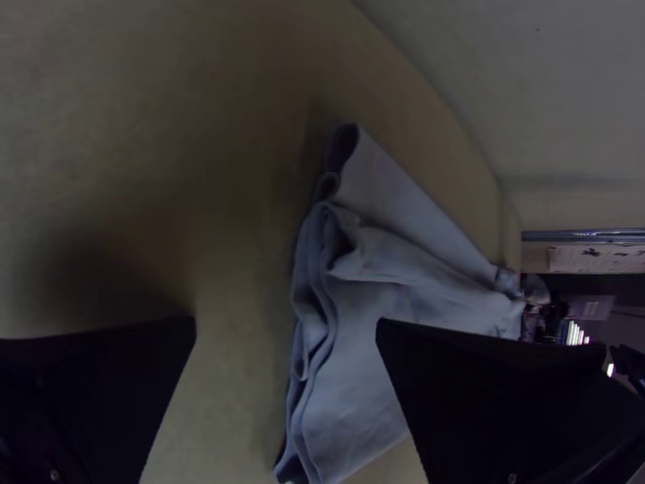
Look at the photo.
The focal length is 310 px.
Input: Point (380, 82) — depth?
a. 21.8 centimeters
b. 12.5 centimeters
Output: a. 21.8 centimeters
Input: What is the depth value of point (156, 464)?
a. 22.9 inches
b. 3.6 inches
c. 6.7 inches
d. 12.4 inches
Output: b. 3.6 inches
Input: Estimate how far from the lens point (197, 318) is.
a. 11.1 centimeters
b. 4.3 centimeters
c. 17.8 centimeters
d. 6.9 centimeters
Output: a. 11.1 centimeters
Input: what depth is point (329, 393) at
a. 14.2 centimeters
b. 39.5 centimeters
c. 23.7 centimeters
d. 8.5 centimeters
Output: a. 14.2 centimeters
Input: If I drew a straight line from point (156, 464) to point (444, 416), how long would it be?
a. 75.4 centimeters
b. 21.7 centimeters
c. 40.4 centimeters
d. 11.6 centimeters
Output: d. 11.6 centimeters
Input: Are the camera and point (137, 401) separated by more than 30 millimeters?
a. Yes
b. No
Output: a. Yes
